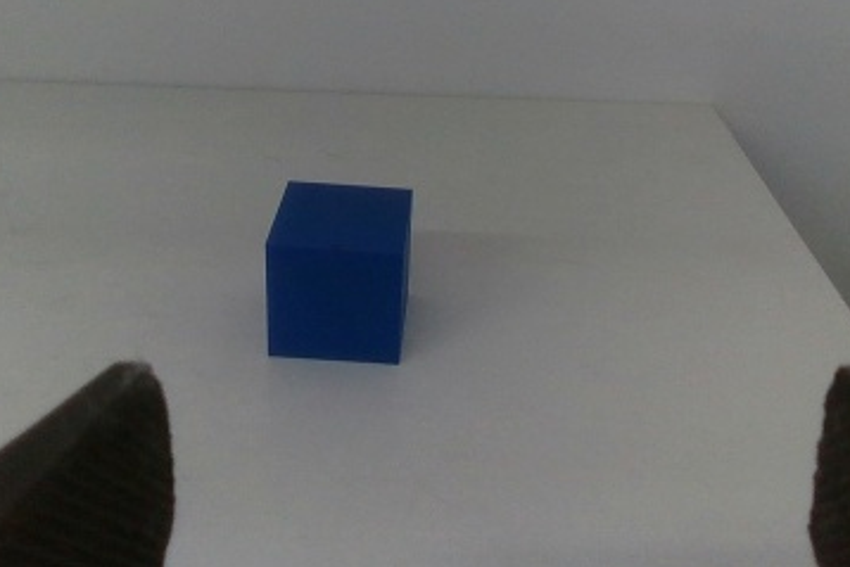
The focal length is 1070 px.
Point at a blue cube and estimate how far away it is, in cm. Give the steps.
Location: (338, 274)
Endpoints: (331, 358), (342, 185)
Size in pixels = √((342 − 331)² + (358 − 185)²) = 173 px
Real size ≈ 6.9 cm
Depth = focal length × real size ÷ size in pixels = 1070 × 6.9 ÷ 173 = 42.7 cm
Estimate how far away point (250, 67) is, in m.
0.66
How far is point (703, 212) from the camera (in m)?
0.55
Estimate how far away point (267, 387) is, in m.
0.40
